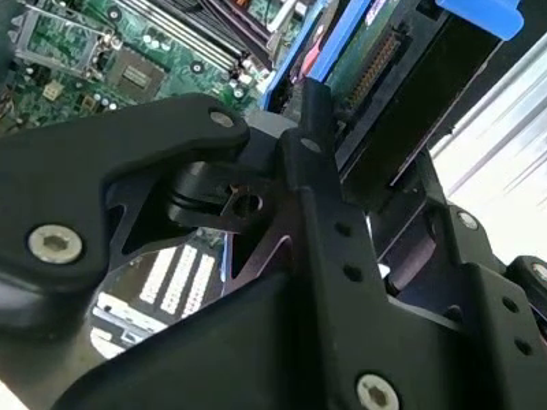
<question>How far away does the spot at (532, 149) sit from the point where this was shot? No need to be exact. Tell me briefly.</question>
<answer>The estimated depth of the spot at (532, 149) from the camera is 46 cm.</answer>
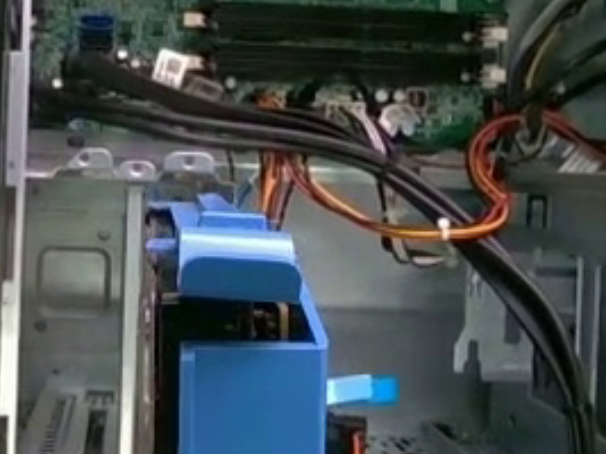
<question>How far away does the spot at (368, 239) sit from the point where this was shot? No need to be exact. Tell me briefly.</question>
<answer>The estimated depth of the spot at (368, 239) from the camera is 48 cm.</answer>
